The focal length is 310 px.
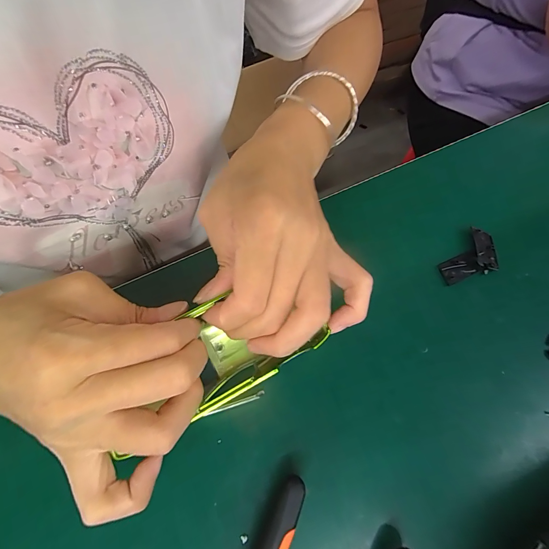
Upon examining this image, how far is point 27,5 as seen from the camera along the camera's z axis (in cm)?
12.2

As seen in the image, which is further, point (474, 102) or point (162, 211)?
point (474, 102)

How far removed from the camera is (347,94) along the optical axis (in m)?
0.236

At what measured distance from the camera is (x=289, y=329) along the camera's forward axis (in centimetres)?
16.0

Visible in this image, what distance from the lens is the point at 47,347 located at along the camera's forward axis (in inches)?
4.92

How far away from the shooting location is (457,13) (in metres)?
0.478

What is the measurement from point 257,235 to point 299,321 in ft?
0.159

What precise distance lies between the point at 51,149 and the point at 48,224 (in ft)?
0.173

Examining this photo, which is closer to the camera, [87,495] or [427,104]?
[87,495]

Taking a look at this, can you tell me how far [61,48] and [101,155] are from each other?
0.186ft

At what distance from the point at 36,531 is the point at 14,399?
0.100m

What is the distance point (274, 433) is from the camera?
190 mm

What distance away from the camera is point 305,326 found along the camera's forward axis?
0.508ft

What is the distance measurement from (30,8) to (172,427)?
7.61 inches

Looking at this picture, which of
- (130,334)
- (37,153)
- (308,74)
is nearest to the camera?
(130,334)

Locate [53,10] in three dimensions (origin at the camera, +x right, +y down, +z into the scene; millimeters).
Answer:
(-99, -119, 129)

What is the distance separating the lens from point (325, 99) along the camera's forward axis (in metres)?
0.236

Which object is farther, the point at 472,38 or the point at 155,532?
the point at 472,38

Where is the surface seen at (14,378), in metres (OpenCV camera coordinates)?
(-0.103, 0.040, 0.127)

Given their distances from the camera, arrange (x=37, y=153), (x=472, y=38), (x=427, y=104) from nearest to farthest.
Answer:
(x=37, y=153) → (x=472, y=38) → (x=427, y=104)

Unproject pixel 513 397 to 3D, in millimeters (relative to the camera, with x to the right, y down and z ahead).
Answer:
(142, 71, 190)

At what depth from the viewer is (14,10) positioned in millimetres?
120
